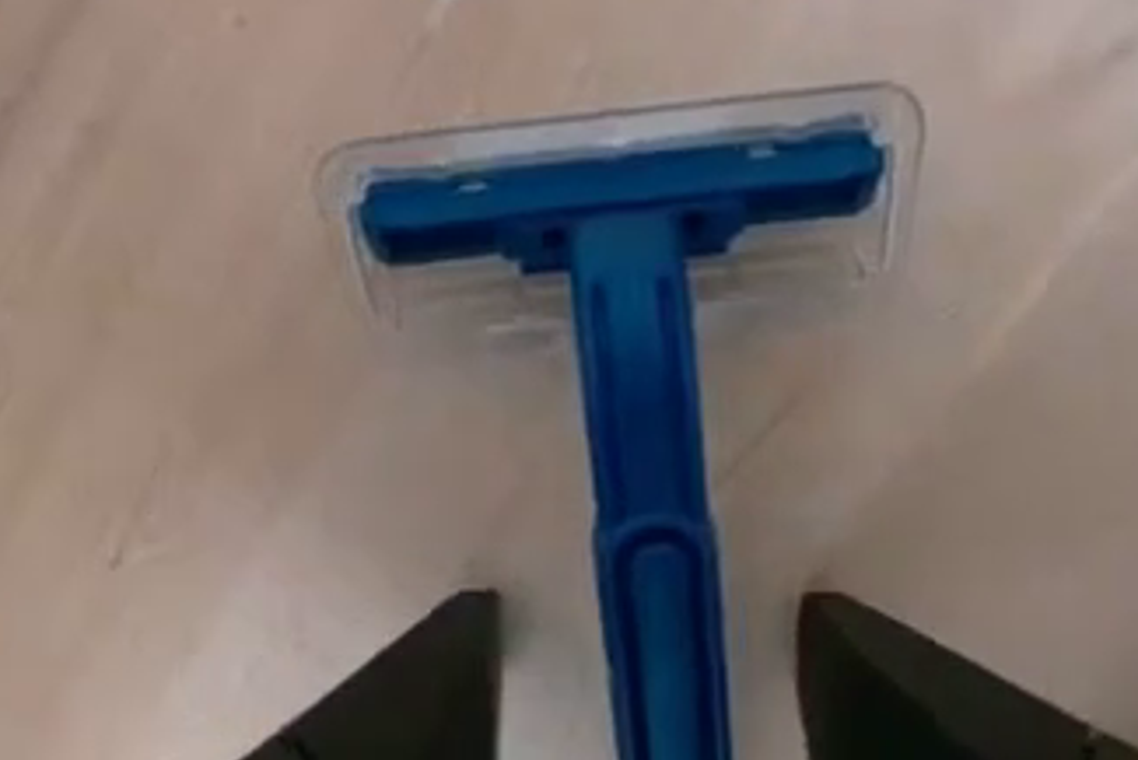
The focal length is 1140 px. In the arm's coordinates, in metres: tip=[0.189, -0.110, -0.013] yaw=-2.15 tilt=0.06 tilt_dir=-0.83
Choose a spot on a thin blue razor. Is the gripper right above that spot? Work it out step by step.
Thin blue razor: at (646, 516)
Spot straight below the gripper: (656, 653)
Error right in the image ≈ -0.003 m
Error up in the image ≈ 0.021 m
Image right, in the arm's axes = (cos(yaw), sin(yaw)) = (cos(-2.15), sin(-2.15)) = (-0.547, -0.837)
Image up, in the arm's axes = (-sin(yaw), cos(yaw)) = (0.837, -0.547)
Move = error right × image right + error up × image up = -0.003 × (-0.547, -0.837) + 0.021 × (0.837, -0.547) = (0.019, -0.009) m
Goal = tip + move = (0.189, -0.110) + (0.019, -0.009) = (0.208, -0.119) m
Distance to move = √(0.019² + (-0.009)²) = 0.021 m
Lined up (within 0.02 m)? 0.021 ≥ 0.02, so no
